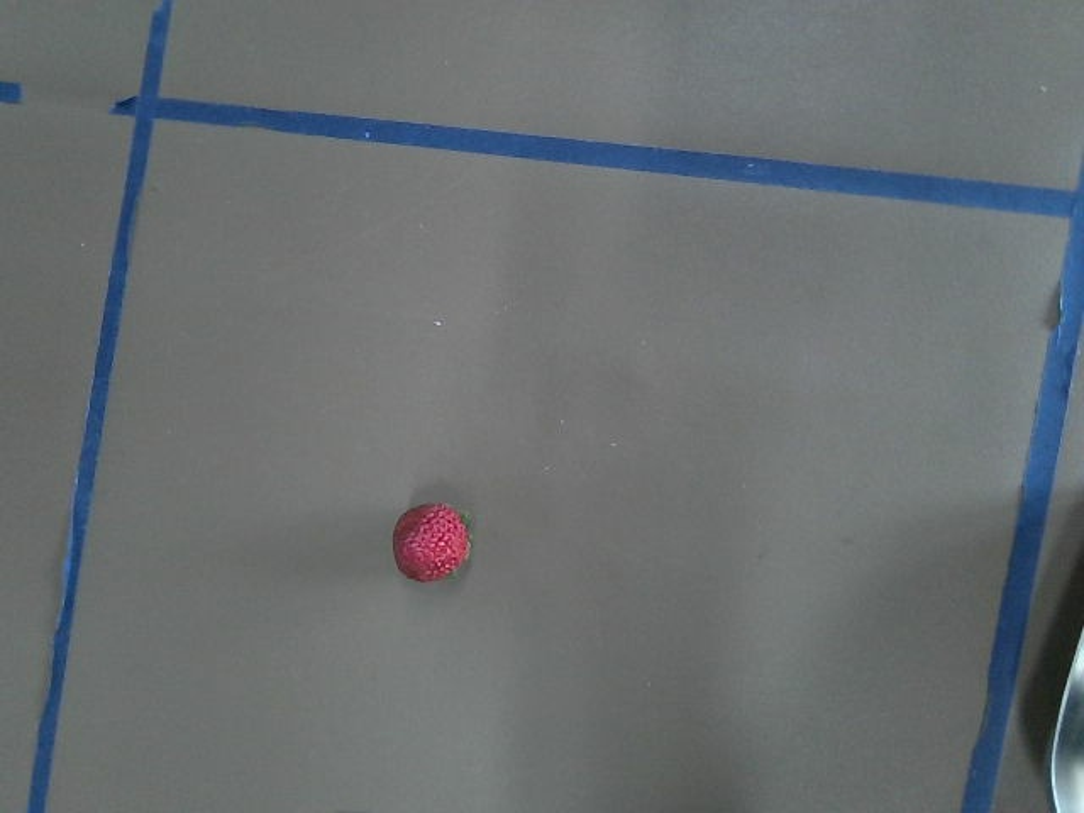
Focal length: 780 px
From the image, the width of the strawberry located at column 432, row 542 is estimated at 3.0 centimeters.
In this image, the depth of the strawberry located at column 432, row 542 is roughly 30.9 centimeters.
